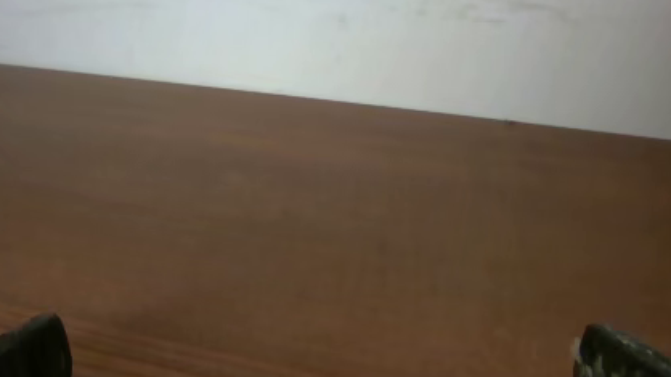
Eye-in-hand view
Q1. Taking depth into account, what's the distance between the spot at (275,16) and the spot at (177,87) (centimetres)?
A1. 15.6 cm

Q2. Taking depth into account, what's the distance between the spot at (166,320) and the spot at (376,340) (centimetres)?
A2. 13.0 cm

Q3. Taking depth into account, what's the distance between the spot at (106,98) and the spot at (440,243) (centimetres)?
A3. 42.4 cm

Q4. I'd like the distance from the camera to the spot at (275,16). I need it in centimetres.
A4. 58.9 cm

